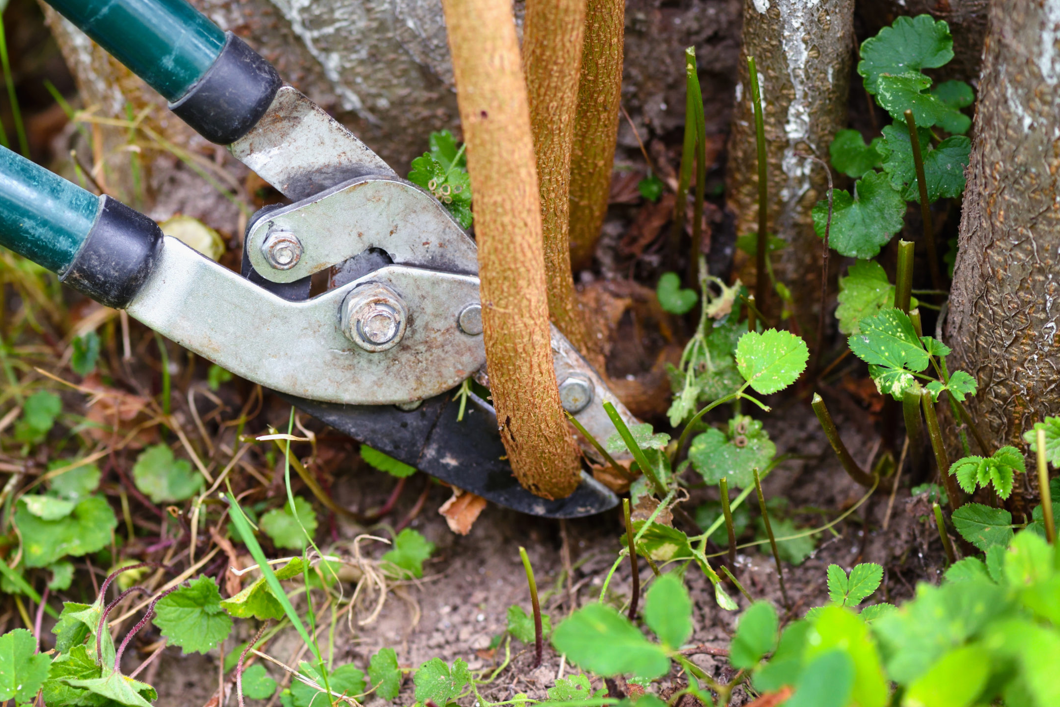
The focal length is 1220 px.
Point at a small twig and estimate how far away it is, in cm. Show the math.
Location: (923, 202)
Opposite edges: (907, 111), (935, 285)
Apparent span = sqrt((935 - 907)^2 + (285 - 111)^2) = 176 px
Real span: about 6.1 cm
Depth = focal length * real span / apparent span = 1220 * 6.1 / 176 = 42.3 cm
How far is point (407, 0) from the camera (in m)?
0.463
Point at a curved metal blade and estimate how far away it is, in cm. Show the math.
Location: (456, 451)
Opposite edges: (282, 395), (610, 509)
Apparent span = sqrt((610 - 282)^2 + (509 - 395)^2) = 347 px
Real span: about 12.4 cm
Depth = focal length * real span / apparent span = 1220 * 12.4 / 347 = 43.6 cm
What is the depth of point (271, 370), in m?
0.406
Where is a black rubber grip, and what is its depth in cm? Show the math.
Location: (230, 93)
Opposite edges: (197, 130), (262, 58)
Apparent span = sqrt((262 - 197)^2 + (130 - 58)^2) = 97 px
Real span: about 3.2 cm
Depth = focal length * real span / apparent span = 1220 * 3.2 / 97 = 40.2 cm
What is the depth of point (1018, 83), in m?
0.349
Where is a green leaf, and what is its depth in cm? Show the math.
Location: (608, 644)
Opposite edges: (557, 626), (668, 668)
Apparent span = sqrt((668 - 557)^2 + (668 - 626)^2) = 119 px
Real span: about 3.1 cm
Depth = focal length * real span / apparent span = 1220 * 3.1 / 119 = 31.8 cm
